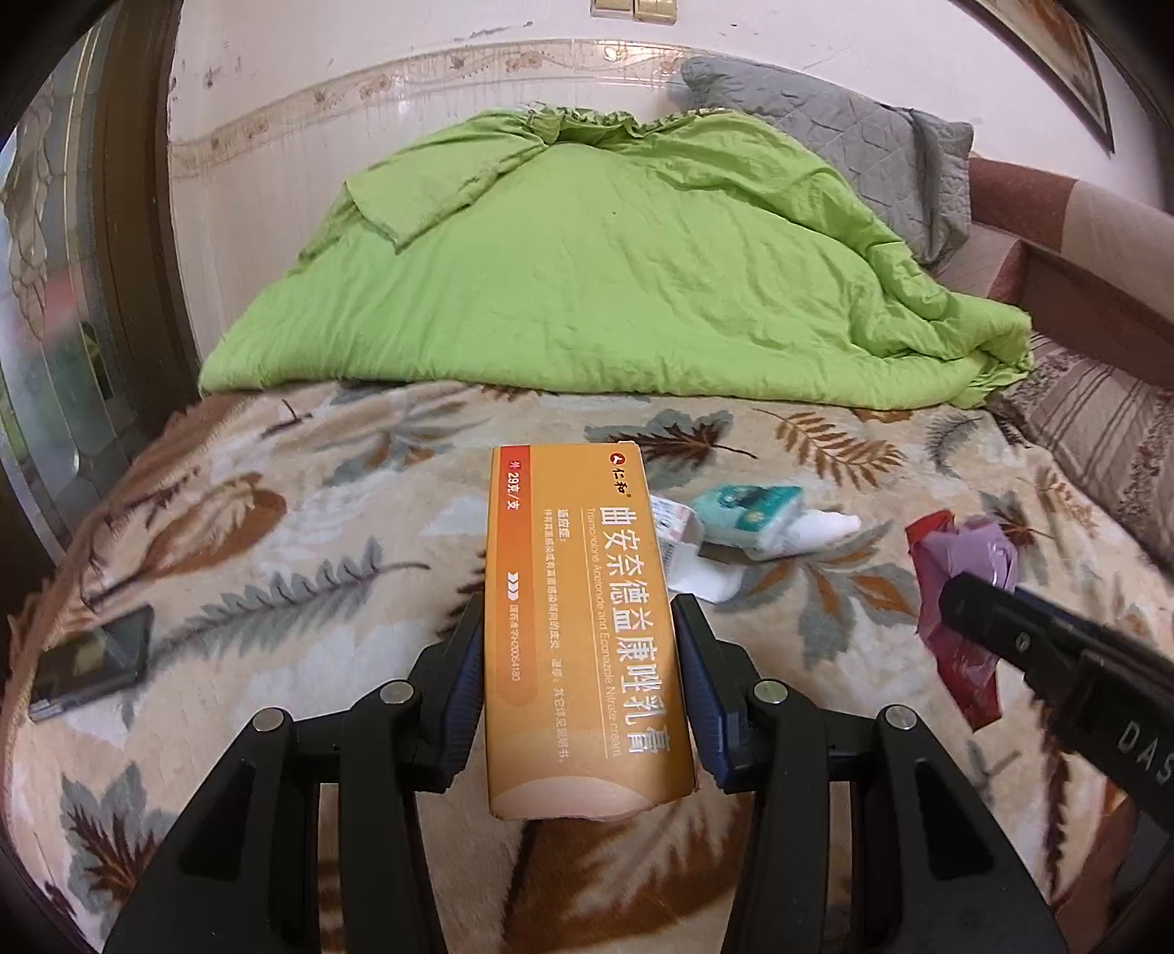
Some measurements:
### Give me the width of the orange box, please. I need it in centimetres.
4.4 centimeters

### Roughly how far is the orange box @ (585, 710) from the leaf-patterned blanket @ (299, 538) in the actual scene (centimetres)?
28.8 centimeters

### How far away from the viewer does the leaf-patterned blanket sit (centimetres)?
28.5 centimeters

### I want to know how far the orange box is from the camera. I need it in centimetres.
9.0 centimeters

